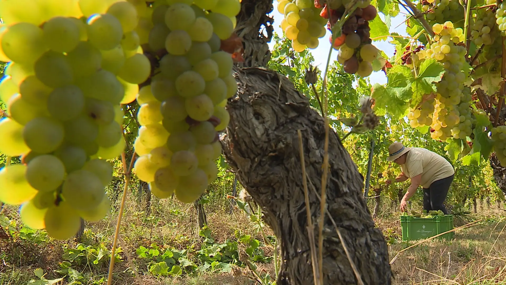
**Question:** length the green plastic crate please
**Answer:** 0.5 m.

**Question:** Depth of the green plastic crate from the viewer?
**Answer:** 4.7 m.

